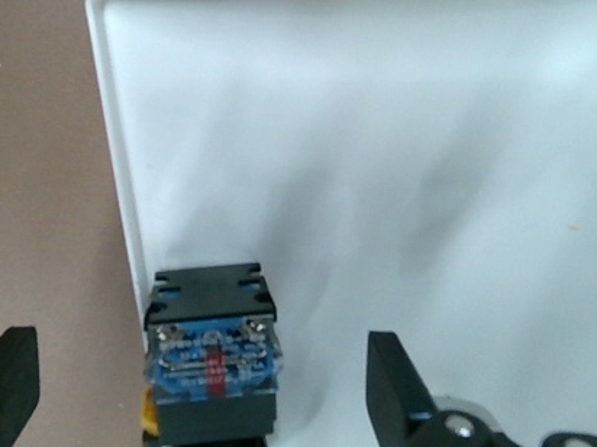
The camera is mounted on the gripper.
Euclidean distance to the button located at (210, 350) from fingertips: 13 millimetres.
